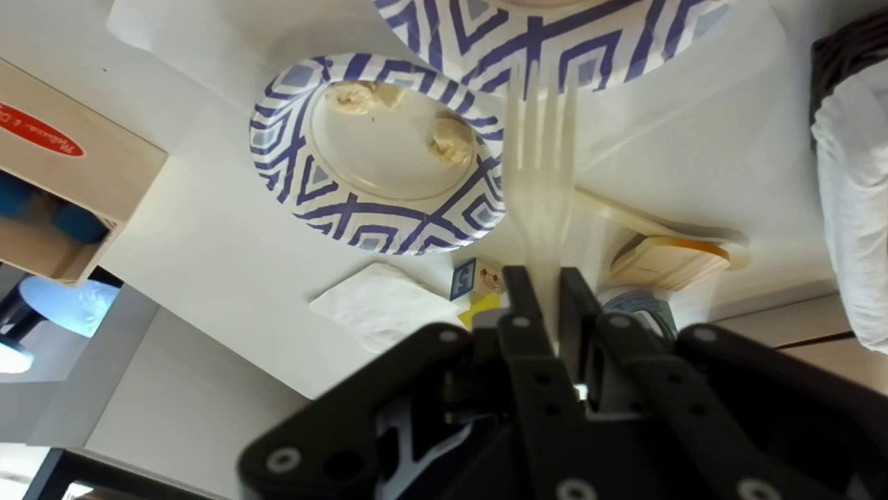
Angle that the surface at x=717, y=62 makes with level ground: 0 degrees
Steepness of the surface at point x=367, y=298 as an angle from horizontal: 2 degrees
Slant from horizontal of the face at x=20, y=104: 89 degrees
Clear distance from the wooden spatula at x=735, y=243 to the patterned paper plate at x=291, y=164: 51 mm
